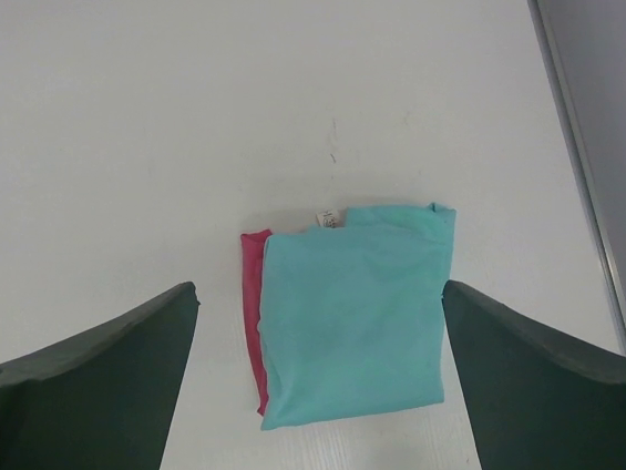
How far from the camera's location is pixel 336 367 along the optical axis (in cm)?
40.8

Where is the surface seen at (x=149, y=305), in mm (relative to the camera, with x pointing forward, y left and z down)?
(118, 45, 19)

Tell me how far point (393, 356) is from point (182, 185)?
12.08 inches

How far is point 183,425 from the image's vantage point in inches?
18.74

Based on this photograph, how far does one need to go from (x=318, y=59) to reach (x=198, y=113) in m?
0.16

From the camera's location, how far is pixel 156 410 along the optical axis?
11.4 centimetres

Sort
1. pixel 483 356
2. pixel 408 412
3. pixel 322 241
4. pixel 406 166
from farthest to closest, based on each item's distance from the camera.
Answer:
pixel 406 166 > pixel 408 412 > pixel 322 241 > pixel 483 356

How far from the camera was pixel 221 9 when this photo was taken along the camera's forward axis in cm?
54.3

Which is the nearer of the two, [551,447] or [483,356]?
[551,447]

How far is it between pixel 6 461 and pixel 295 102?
1.659ft

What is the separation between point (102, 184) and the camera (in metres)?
0.51

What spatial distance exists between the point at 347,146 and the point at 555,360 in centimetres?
46.2

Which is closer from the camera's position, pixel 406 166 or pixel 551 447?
pixel 551 447

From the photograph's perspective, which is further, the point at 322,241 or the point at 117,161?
the point at 117,161

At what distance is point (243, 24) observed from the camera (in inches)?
21.30

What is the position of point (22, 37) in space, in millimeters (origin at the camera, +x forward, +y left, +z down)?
(533, 354, -241)

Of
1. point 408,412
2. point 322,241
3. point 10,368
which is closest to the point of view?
point 10,368

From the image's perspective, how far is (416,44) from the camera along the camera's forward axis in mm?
543

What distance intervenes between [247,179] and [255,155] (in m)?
0.03

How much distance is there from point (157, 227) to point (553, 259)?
470 mm

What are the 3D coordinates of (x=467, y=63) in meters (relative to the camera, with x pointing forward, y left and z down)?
(0.542, -0.195, -0.216)

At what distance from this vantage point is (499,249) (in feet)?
1.68

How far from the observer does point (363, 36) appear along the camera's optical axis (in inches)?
21.38
